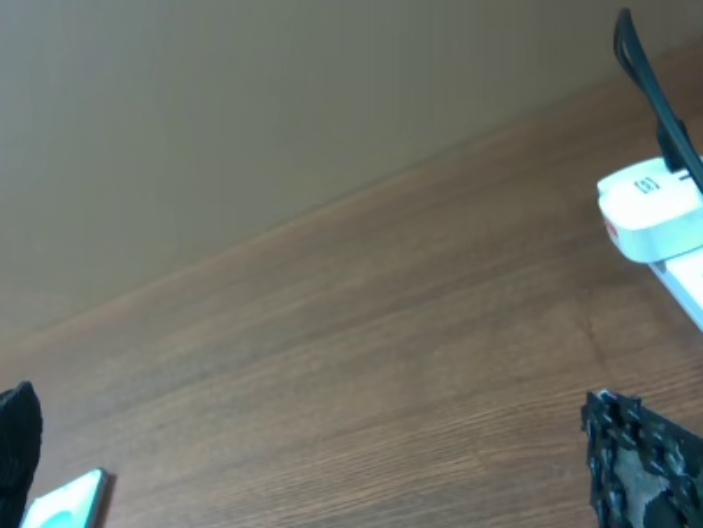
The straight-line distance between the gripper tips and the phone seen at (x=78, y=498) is 390 mm.
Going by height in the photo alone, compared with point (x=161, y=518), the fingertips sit higher.
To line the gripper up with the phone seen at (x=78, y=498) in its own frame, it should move 170 mm left and 283 mm down.
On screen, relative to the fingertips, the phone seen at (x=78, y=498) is lower.
